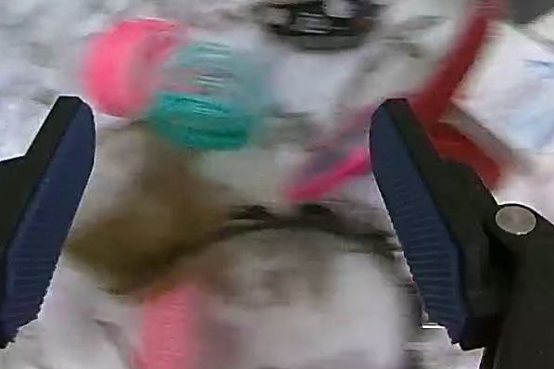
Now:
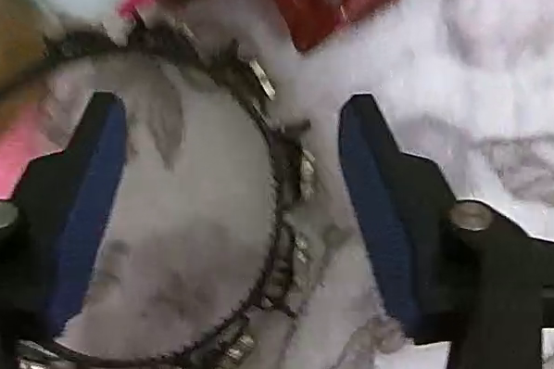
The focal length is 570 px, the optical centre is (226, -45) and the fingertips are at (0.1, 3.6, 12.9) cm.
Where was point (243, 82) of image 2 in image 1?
[385, 248]
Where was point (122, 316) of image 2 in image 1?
out of view
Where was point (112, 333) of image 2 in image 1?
out of view
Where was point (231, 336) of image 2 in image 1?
out of view
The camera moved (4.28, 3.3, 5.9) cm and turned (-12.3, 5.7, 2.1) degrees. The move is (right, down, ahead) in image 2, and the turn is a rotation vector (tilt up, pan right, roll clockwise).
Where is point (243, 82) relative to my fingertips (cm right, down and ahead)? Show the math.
Same point in image 1: (385, 248)
Lens distortion: too large to triangulate
Depth by eye: about 18.0 cm
Right of the camera = (x - centre x) * depth / focal length = (243 - 226) * 18.0 / 570 = 0.5 cm
Down from the camera = (y - centre y) * depth / focal length = (82 - (-45)) * 18.0 / 570 = 4.0 cm
From the fingertips = (right, down, depth) - fingertips = (0.5, 4.0, 18.0) - (0.1, 3.6, 12.9) = (0.4, 0.4, 5.1) cm
Between the fingers? no
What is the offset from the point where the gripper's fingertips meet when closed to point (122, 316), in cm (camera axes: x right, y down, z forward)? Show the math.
Same point in image 1: out of view, so can't triangulate
Depth by eye: about 16.5 cm
Right of the camera: about -3.6 cm
Down from the camera: about 12.4 cm
From the fingertips = (right, down, depth) - fingertips = (-3.6, 12.4, 16.5) - (0.1, 3.6, 12.9) = (-3.7, 8.8, 3.6) cm
Between the fingers? no
